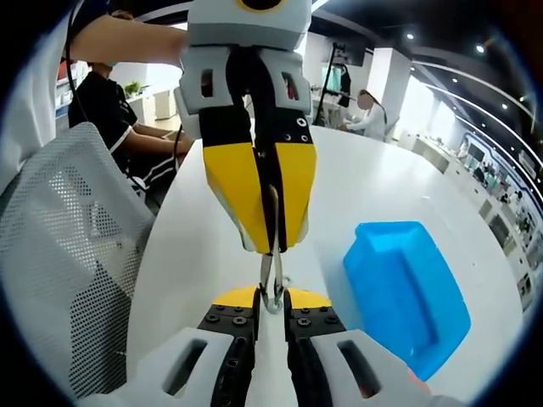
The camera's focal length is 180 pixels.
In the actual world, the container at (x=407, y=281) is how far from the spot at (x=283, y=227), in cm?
21.0 cm.
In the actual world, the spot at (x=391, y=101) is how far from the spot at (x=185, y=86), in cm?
454.7 cm.
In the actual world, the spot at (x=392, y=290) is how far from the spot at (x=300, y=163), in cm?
18.9 cm.
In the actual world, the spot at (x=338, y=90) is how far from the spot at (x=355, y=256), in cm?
192.4 cm.
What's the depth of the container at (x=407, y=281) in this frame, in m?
0.167 m.
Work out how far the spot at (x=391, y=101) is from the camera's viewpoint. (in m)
2.864 m.
